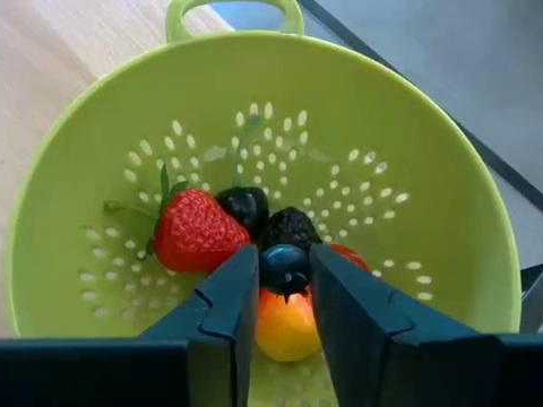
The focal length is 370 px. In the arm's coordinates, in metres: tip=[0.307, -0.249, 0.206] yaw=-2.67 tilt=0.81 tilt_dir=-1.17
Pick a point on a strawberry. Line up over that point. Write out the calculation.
Strawberry: pixel (197, 231)
Going straight down, the gripper lands at: (279, 285)
Error right in the picture ~ -0.030 m
Error up in the picture ~ 0.019 m
Picture right, in the arm's axes = (cos(yaw), sin(yaw)) = (cos(-2.67), sin(-2.67)) = (-0.891, -0.454)
Picture up, in the arm's axes = (-sin(yaw), cos(yaw)) = (0.454, -0.891)
Move = error right * picture right + error up * picture up = -0.030 * (-0.891, -0.454) + 0.019 * (0.454, -0.891) = (0.035, -0.003) m
Goal = tip + move = (0.307, -0.249) + (0.035, -0.003) = (0.342, -0.252) m
Length of the move = sqrt(0.035**2 + (-0.003)**2) = 0.035 m
Lined up before moving (within 0.02 m)? 0.035 >= 0.02, so no
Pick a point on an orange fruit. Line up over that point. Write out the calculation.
Orange fruit: pixel (285, 326)
Going straight down, the gripper lands at: (279, 285)
Error right in the picture ~ 0.002 m
Error up in the picture ~ -0.013 m
Picture right, in the arm's axes = (cos(yaw), sin(yaw)) = (cos(-2.67), sin(-2.67)) = (-0.891, -0.454)
Picture up, in the arm's axes = (-sin(yaw), cos(yaw)) = (0.454, -0.891)
Move = error right * picture right + error up * picture up = 0.002 * (-0.891, -0.454) + (-0.013) * (0.454, -0.891) = (-0.008, 0.011) m
Goal = tip + move = (0.307, -0.249) + (-0.008, 0.011) = (0.299, -0.238) m
Length of the move = sqrt((-0.008)**2 + 0.011**2) = 0.014 m
Lined up before moving (within 0.02 m)? 0.014 < 0.02, so yes
